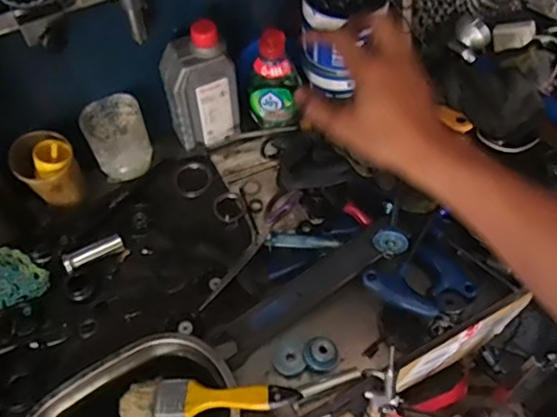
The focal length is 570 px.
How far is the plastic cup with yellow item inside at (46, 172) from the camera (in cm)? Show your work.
Edges: (9, 168), (80, 168)
True size ≈ 8.4 cm
Size in the image = 80 - 9 = 71 px
Depth = focal length × true size / size in the image = 570 × 8.4 / 71 = 67.4 cm
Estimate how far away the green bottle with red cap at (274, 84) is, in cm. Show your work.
Edges: (280, 29), (269, 128)
True size ≈ 12.5 cm
Size in the image = √((280 - 269)² + (128 - 29)²) = 100 px
Depth = focal length × true size / size in the image = 570 × 12.5 / 100 = 71.2 cm
